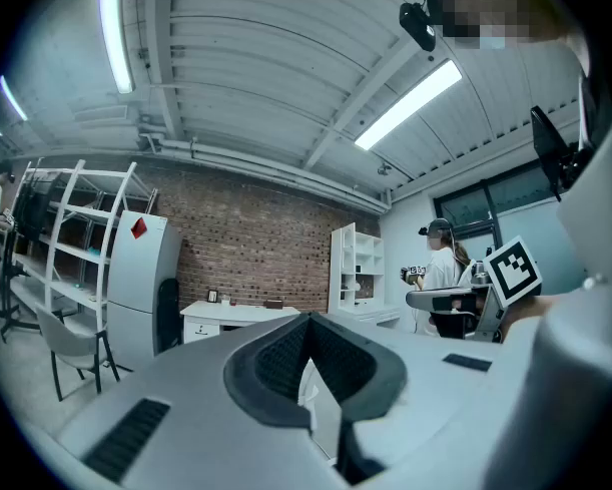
* **depth order the surface at (232, 292) vs the surface at (317, 277) - farther:** surface at (317, 277)
* **camera-to-surface at (403, 126) distance (m):** 1.3
* **more remote of the surface at (182, 275) and the surface at (312, 272):** surface at (312, 272)
